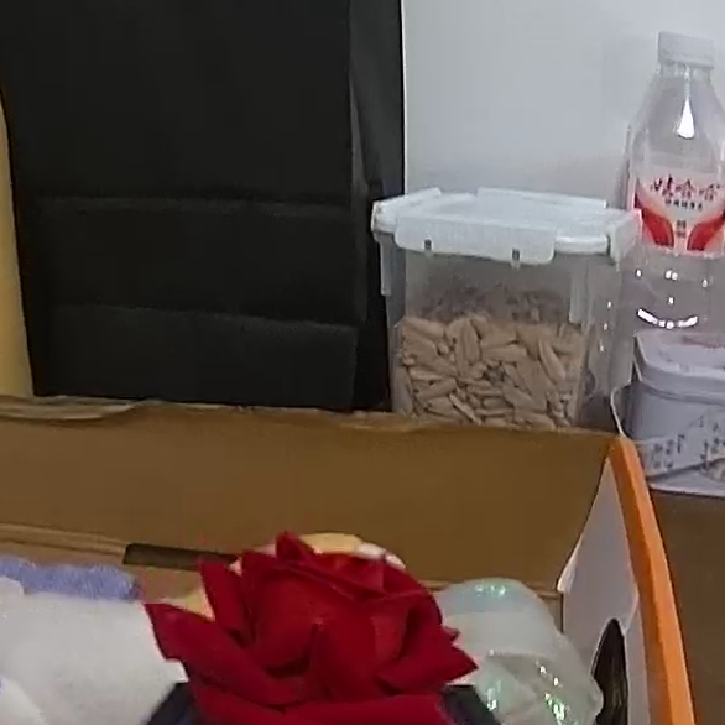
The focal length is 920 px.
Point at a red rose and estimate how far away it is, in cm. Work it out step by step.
Pixel: (321, 657)
Edges: (153, 621), (438, 694)
Span in the image = √((438 - 153)² + (694 - 621)²) = 294 px
Actual span ≈ 4.4 cm
Depth = focal length × actual span / span in the image = 920 × 4.4 / 294 = 13.8 cm
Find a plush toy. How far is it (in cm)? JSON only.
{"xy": [38, 668], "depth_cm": 20.9}
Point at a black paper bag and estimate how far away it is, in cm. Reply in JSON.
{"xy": [183, 15], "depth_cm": 43.5}
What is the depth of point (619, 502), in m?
0.29
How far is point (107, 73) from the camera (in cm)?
46.3
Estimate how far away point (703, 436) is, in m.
0.42
